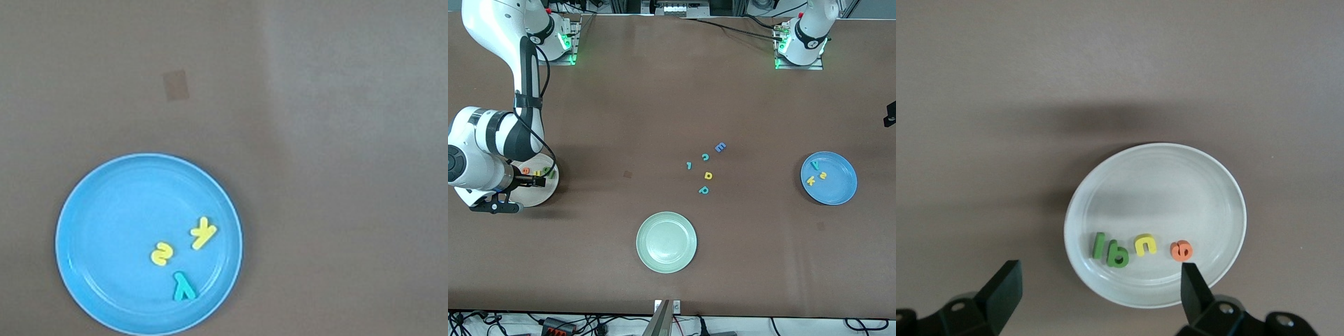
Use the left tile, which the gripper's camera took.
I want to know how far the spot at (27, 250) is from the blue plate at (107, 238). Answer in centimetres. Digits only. 9
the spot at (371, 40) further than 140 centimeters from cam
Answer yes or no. no
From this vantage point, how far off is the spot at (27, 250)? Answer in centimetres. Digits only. 58
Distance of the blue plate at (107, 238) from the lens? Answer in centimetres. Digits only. 58
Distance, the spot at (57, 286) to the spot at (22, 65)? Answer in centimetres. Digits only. 24
